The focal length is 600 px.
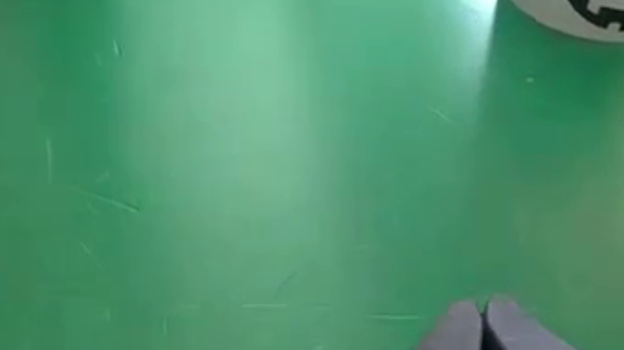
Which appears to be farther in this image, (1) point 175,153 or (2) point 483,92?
(2) point 483,92

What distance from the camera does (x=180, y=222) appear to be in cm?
22.8

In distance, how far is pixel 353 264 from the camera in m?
0.212

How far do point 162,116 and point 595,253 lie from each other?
7.39 inches

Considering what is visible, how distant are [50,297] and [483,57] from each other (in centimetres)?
22.7

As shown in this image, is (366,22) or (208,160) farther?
(366,22)

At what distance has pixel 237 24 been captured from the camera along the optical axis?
328 millimetres

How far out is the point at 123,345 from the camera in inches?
7.54

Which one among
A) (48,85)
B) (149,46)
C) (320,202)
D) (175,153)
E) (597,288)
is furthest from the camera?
(149,46)

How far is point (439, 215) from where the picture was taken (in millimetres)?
228

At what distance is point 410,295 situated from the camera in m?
0.201

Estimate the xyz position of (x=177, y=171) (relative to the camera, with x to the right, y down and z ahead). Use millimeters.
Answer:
(-51, -1, 247)

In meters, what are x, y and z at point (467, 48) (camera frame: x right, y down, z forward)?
(0.084, -0.068, 0.316)

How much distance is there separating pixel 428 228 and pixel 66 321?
0.124m

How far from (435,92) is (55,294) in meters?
0.180

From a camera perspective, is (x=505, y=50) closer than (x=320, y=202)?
No

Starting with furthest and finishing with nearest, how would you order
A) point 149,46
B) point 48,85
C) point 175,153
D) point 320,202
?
point 149,46 → point 48,85 → point 175,153 → point 320,202

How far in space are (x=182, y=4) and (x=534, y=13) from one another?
19.5 cm

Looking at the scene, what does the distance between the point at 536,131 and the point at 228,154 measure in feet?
0.453

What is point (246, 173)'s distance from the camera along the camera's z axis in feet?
0.807

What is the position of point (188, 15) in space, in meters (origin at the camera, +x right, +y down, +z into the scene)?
(-0.061, -0.082, 0.333)

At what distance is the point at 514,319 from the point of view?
0.087 meters

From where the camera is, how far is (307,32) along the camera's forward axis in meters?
0.324
